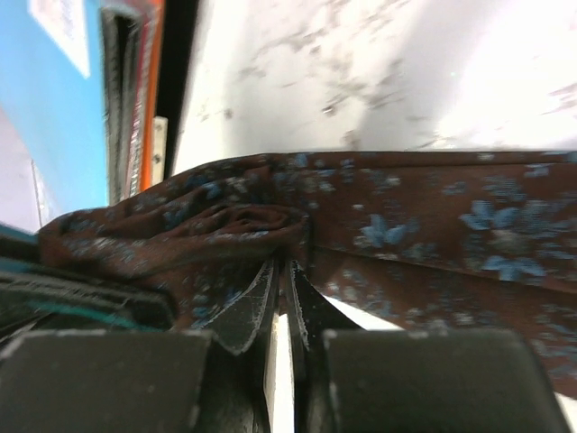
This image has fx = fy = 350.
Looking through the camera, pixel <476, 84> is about 4.0 inches away.
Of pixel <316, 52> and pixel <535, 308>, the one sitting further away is pixel <316, 52>.
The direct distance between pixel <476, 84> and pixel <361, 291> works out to 3.3 inches.
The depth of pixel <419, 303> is 5.1 inches.
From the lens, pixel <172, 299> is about 5.0 inches away.
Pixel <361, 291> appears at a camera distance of 5.6 inches.
